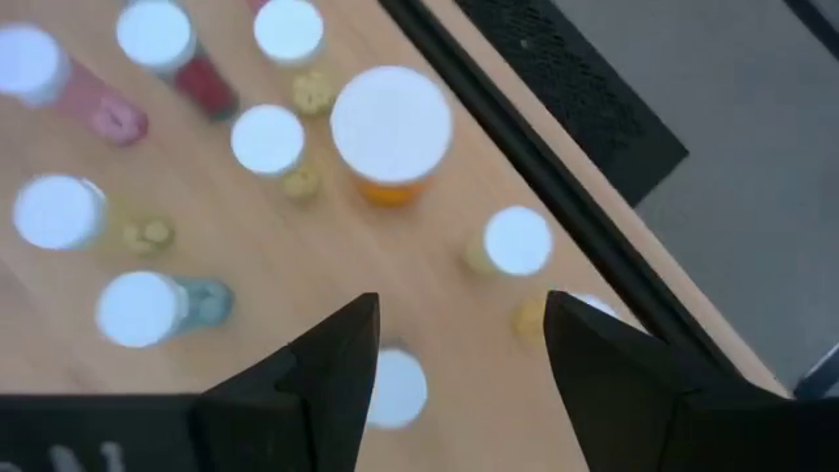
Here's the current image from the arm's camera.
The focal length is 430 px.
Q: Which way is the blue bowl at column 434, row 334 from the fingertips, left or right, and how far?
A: I don't see the blue bowl anywhere in the frame.
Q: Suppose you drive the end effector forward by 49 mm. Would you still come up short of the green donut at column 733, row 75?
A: This photo doesn't show any green donut.
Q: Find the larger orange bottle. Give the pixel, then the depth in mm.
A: column 391, row 125, 158 mm
